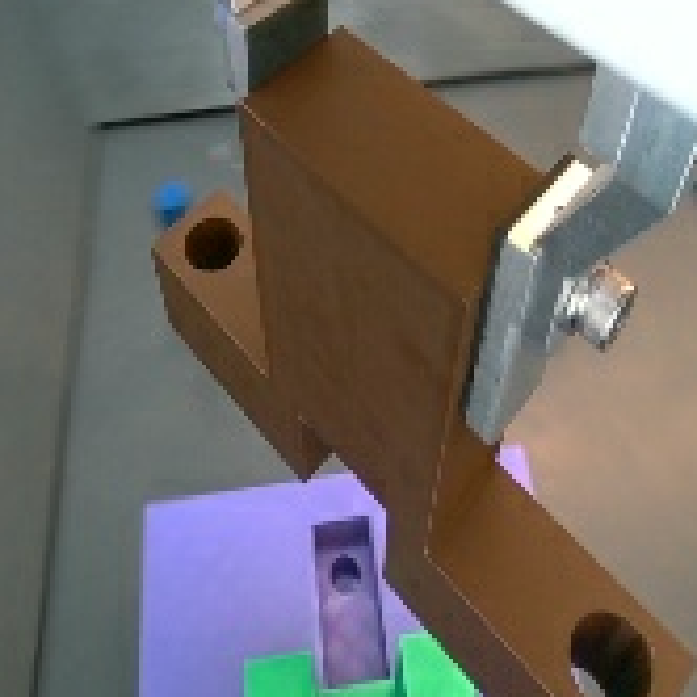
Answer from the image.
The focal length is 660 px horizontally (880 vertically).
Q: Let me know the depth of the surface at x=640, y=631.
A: 168 millimeters
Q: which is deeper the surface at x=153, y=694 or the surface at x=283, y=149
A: the surface at x=153, y=694
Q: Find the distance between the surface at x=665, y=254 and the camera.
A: 552 millimeters
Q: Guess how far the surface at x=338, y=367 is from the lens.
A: 168 millimeters
